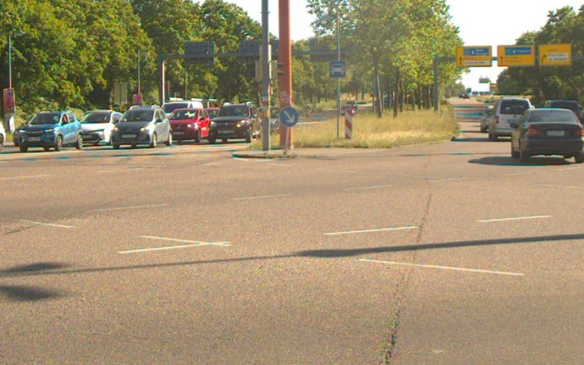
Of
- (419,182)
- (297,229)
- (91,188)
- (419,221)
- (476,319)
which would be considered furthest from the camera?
(419,182)

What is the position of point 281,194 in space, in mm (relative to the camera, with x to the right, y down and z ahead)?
(-182, 188, 18224)

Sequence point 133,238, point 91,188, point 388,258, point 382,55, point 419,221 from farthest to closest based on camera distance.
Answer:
point 382,55 > point 91,188 > point 419,221 > point 133,238 > point 388,258

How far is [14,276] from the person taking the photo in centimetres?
935

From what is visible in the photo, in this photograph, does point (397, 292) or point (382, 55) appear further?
point (382, 55)

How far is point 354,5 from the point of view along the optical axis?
7230 centimetres

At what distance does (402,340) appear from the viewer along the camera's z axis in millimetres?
7181

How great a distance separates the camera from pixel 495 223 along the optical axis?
1412 centimetres

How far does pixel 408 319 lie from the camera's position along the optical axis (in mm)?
7731

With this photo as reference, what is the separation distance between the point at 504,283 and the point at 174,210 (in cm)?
707

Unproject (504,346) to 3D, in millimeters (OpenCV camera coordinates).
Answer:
(1295, 954, 6941)

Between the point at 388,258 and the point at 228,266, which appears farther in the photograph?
the point at 388,258

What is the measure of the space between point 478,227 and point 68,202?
21.5ft

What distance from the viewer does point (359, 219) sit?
47.0ft

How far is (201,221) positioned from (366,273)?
4.75 meters

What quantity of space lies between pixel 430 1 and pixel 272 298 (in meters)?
64.8

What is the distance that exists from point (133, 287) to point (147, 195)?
9.10 metres

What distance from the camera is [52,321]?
7571mm

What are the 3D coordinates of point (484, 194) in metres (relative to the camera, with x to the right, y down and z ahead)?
(3.20, 0.18, 18.62)

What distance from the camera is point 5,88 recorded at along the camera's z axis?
6296 cm

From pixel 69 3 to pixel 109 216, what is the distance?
6584 cm

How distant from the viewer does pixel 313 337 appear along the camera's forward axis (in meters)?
7.19

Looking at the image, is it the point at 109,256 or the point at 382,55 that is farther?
the point at 382,55
